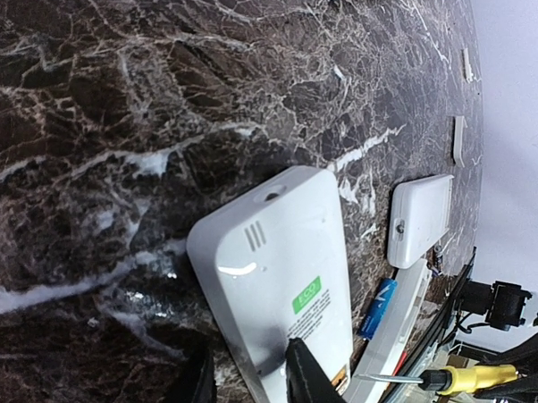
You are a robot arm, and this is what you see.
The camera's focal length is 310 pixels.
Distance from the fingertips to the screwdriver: 0.140 m.
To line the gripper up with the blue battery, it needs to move 0.083 m right.
